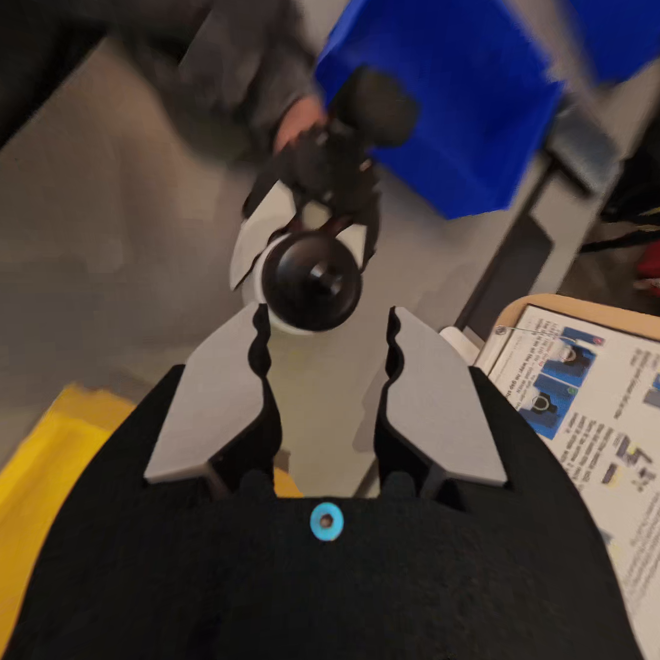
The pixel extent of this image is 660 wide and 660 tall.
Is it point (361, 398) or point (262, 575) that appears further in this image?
point (361, 398)

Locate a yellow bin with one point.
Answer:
(46, 460)

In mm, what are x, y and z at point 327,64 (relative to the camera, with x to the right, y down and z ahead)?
(-2, -287, 299)

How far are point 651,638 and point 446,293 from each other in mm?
402

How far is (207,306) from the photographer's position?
0.346 m

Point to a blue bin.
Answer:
[446,118]

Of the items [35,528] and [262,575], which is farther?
[35,528]

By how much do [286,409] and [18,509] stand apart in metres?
0.300

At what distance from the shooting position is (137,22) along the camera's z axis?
266mm

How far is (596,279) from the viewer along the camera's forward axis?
171.7 cm

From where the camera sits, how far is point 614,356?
0.960 ft

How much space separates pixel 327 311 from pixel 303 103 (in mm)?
238

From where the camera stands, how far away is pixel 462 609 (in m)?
0.040

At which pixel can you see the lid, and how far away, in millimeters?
(310, 282), 164 millimeters

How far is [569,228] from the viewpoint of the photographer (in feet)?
1.869

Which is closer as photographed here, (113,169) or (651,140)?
(113,169)

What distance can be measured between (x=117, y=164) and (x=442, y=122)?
0.458 meters

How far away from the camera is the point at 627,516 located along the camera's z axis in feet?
0.804

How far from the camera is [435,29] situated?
389mm

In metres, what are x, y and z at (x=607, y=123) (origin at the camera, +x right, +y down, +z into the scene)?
(0.601, -0.446, 0.598)
